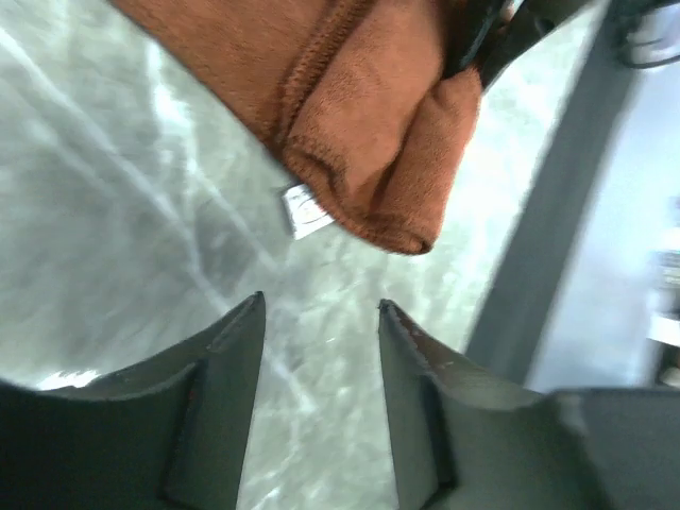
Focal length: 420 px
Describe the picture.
A rust-brown cloth with a small white tag is partly bunched up on a marbled surface, with dark gripper fingers at the bottom and another dark gripper holding the cloth at the upper right.
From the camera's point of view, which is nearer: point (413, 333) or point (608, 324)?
point (413, 333)
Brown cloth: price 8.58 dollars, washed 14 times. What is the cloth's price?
8.58 dollars
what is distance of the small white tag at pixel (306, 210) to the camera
8.2 in
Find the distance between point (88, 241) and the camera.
5.9 in
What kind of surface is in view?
It is a pale grey-green surface with white, marble-like streaks.
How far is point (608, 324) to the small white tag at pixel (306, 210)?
19.8 in
